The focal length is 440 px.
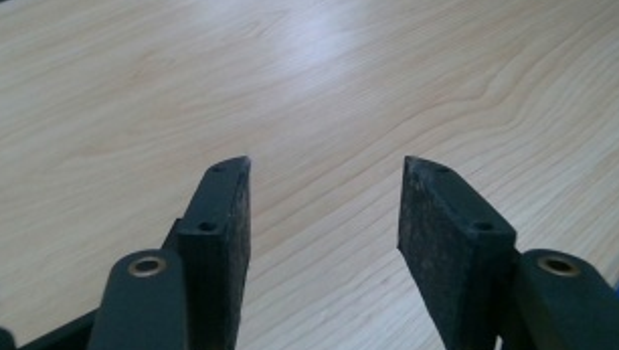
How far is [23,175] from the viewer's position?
250mm

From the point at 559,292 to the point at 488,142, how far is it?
202 mm

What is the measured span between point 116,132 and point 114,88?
0.149ft

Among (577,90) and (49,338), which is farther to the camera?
(577,90)

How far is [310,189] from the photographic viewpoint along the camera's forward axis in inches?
9.36

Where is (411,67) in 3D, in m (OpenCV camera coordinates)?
(0.067, -0.072, 0.296)

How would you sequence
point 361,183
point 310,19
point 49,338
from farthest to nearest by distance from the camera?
point 310,19, point 361,183, point 49,338

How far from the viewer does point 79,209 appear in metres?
0.234

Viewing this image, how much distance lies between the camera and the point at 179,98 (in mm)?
287

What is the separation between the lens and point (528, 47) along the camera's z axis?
0.303 m

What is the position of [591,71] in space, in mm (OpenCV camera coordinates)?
(177, -65, 285)

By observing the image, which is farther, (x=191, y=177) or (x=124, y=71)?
(x=124, y=71)

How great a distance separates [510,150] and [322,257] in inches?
4.84

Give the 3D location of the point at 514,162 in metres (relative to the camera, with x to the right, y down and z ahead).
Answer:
(0.110, -0.007, 0.243)

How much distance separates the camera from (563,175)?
0.237m

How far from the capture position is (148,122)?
0.274 metres

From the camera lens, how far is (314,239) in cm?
21.8

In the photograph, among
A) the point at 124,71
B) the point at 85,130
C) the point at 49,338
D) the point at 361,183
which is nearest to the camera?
the point at 49,338

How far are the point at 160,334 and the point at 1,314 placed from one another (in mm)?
197

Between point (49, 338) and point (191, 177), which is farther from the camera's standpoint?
point (191, 177)

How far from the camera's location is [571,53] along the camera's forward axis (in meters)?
0.297

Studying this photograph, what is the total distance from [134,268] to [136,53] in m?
0.291

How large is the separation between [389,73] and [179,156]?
0.146 metres
